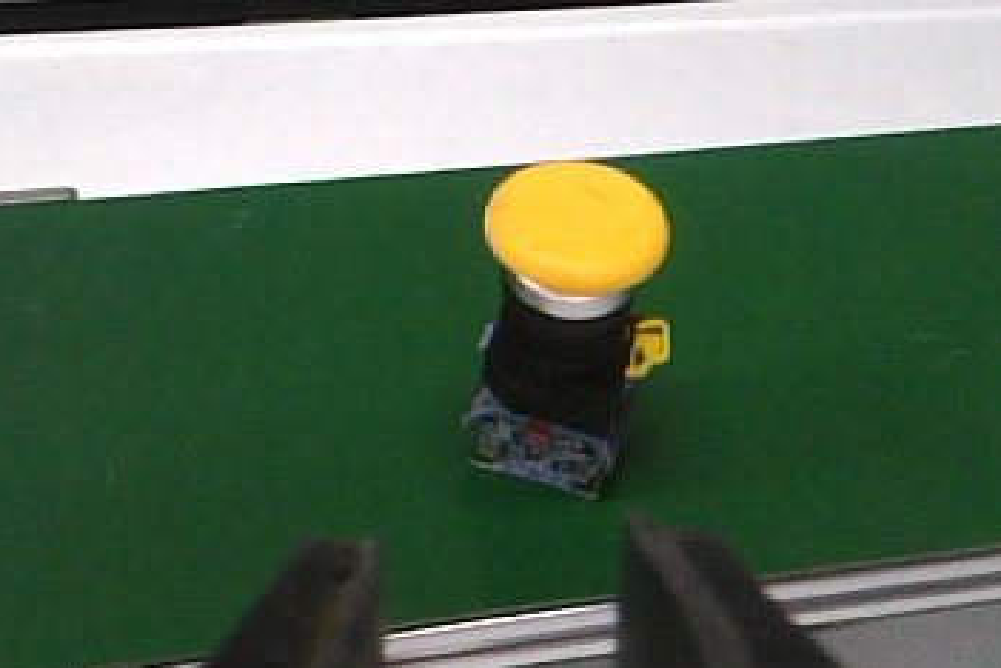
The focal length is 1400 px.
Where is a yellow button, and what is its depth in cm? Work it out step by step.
Pixel: (580, 229)
Edge pixels: (486, 228), (668, 228)
Span in the image = 668 - 486 = 182 px
Physical span ≈ 3.8 cm
Distance from the camera = focal length · physical span / span in the image = 1400 · 3.8 / 182 = 29.2 cm
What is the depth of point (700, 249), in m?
0.39
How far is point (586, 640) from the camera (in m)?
0.32
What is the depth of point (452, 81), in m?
0.56
